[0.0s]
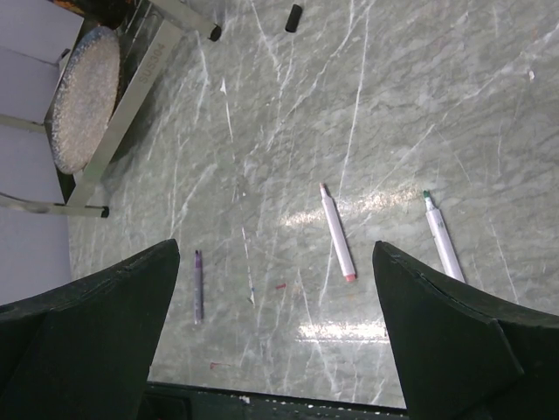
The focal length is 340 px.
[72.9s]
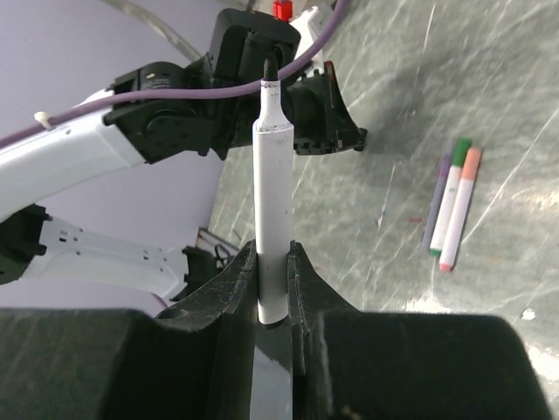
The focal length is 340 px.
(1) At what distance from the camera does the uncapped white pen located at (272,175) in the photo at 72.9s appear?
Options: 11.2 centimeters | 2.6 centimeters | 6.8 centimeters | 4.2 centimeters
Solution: 11.2 centimeters
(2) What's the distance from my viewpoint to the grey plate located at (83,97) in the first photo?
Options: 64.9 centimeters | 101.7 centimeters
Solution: 64.9 centimeters
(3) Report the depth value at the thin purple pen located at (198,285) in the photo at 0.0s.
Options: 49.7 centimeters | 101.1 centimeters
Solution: 49.7 centimeters
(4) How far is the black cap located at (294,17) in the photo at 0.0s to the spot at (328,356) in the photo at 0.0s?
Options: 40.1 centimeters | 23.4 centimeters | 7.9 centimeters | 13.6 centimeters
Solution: 40.1 centimeters
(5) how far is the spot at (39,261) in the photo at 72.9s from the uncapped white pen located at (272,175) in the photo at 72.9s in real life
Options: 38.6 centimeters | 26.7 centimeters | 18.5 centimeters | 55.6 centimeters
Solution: 38.6 centimeters
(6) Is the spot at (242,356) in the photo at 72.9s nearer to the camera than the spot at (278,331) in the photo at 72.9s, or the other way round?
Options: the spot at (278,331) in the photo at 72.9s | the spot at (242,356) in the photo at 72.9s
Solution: the spot at (242,356) in the photo at 72.9s
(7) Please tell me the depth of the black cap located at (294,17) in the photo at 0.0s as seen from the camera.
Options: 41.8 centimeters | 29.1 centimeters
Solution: 41.8 centimeters
